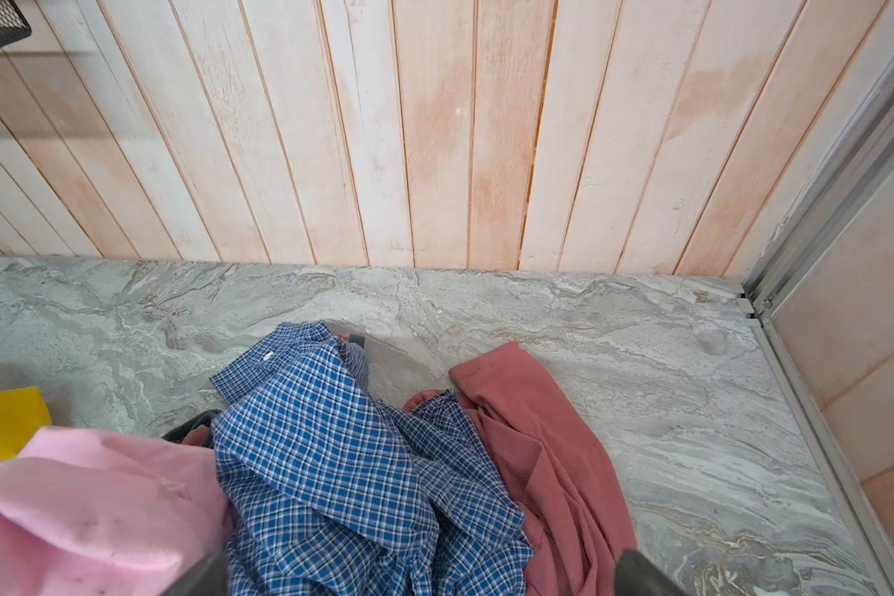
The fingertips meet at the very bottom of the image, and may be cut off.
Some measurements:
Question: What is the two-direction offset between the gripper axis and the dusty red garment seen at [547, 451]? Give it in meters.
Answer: right: 0.101 meters, down: 0.117 meters

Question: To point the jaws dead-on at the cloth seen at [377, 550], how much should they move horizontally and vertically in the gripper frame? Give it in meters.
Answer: left: 0.021 meters, down: 0.102 meters

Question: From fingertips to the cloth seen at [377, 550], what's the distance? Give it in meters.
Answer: ~0.135 meters

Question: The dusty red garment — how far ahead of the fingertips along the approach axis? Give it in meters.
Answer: ~0.177 meters

